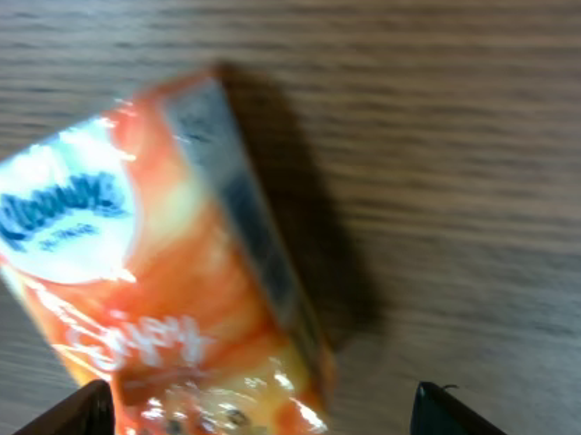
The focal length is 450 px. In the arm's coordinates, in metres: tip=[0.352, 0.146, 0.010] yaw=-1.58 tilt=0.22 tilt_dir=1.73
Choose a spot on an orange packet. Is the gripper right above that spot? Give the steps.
Orange packet: at (119, 222)
Spot straight below the gripper: (261, 403)
Gap right in the image: about -0.024 m
Gap up in the image: about 0.041 m
Image right, in the arm's axes = (cos(yaw), sin(yaw)) = (cos(-1.58), sin(-1.58)) = (-0.009, -1.000)
Image up, in the arm's axes = (-sin(yaw), cos(yaw)) = (1.000, -0.009)
Move = gap right * image right + gap up * image up = -0.024 * (-0.009, -1.000) + 0.041 * (1.000, -0.009) = (0.041, 0.024) m
Target = tip + move = (0.352, 0.146) + (0.041, 0.024) = (0.393, 0.170) m
Length of the move = sqrt(0.041^2 + 0.024^2) = 0.048 m
Lined up (within 0.02 m)? 0.048 >= 0.02, so no
